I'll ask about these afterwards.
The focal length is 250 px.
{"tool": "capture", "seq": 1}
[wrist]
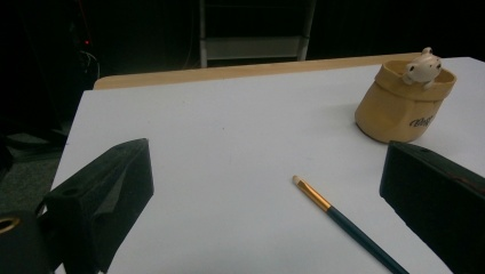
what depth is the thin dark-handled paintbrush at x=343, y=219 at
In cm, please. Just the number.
19.8
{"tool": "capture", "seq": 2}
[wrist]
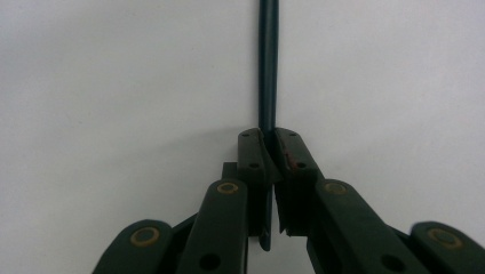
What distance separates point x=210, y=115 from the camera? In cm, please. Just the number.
10.6
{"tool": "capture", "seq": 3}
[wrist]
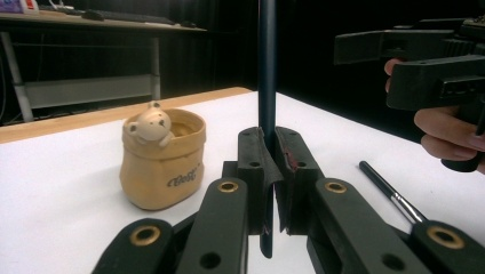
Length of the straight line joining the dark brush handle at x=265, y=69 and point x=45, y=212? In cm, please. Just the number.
24.9
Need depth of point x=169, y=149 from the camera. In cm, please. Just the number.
21.6
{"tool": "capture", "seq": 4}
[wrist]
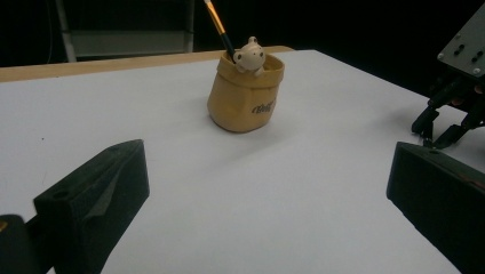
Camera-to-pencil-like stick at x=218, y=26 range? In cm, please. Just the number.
27.7
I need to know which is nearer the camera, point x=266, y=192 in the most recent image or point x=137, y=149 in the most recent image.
point x=137, y=149 in the most recent image
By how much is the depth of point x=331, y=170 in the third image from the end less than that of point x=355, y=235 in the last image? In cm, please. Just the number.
9.4
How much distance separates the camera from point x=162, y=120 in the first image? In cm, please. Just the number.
30.1
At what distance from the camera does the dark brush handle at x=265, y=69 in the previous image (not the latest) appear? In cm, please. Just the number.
9.0
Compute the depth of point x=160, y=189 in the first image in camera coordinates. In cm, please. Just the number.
21.6
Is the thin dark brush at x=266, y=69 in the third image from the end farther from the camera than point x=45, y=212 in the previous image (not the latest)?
No.
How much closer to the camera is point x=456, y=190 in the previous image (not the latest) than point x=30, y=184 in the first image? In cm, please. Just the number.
71.2
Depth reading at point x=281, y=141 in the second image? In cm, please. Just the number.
8.5
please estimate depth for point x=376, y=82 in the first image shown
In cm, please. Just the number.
28.1
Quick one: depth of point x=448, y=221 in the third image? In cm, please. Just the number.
27.9
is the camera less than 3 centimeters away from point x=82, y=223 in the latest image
No.
